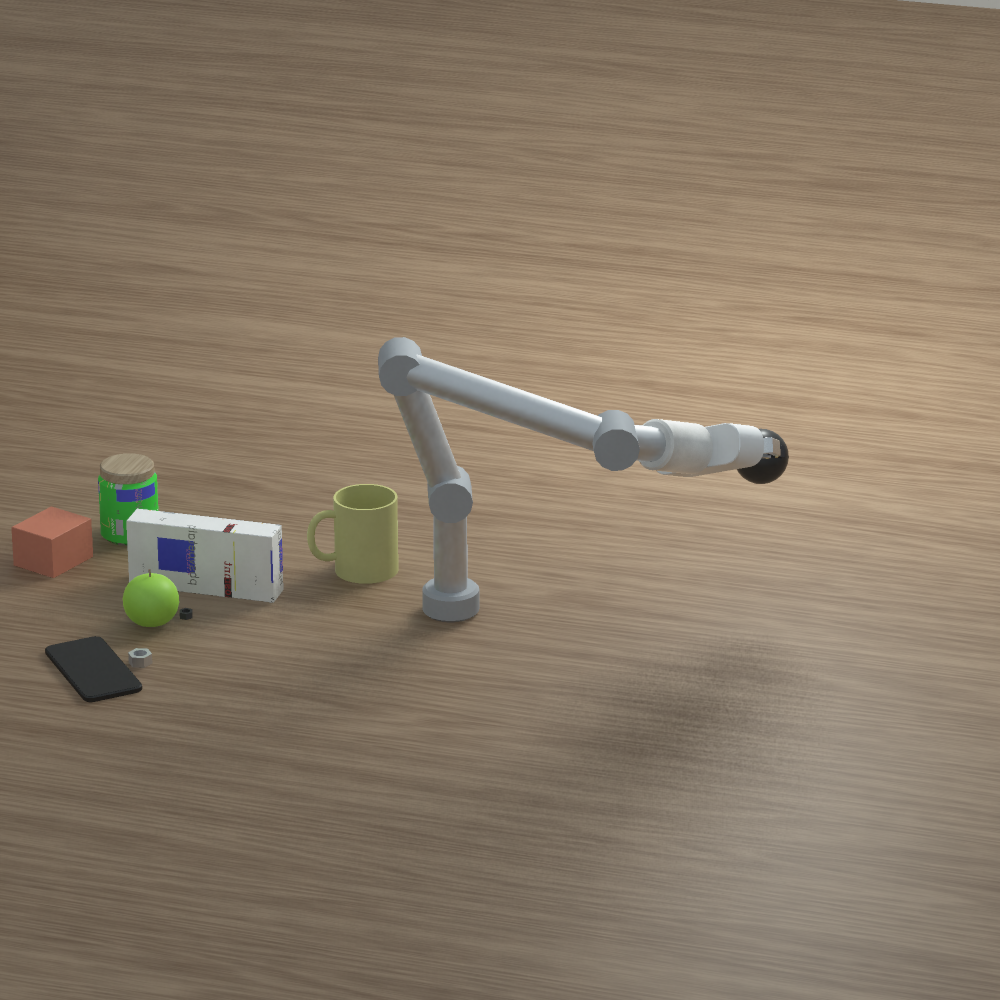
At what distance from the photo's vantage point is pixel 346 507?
4.932 m

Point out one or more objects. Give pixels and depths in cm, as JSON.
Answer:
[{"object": "mug", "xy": [361, 533], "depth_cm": 493.8}, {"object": "nut", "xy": [140, 658], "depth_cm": 474.6}]

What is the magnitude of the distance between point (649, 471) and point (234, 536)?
671mm

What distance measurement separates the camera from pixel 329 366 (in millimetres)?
5629

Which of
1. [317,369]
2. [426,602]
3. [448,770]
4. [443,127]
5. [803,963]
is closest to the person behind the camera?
[803,963]

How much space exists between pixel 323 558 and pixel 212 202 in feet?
4.657

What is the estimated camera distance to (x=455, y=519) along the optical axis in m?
4.809

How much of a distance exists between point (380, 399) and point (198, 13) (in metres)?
1.875

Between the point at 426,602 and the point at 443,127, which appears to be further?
the point at 443,127

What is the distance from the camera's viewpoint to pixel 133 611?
4.825 metres

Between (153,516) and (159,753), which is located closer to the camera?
(159,753)

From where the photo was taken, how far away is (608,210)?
6222 mm

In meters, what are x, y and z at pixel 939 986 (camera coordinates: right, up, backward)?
(0.460, -0.509, -4.074)

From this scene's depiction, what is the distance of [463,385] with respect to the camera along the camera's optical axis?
4692 millimetres

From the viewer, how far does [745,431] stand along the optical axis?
470.2cm

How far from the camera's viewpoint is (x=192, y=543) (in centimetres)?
491.2

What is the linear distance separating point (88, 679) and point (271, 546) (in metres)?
0.318

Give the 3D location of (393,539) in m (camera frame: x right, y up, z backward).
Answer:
(-0.136, -0.050, -4.965)
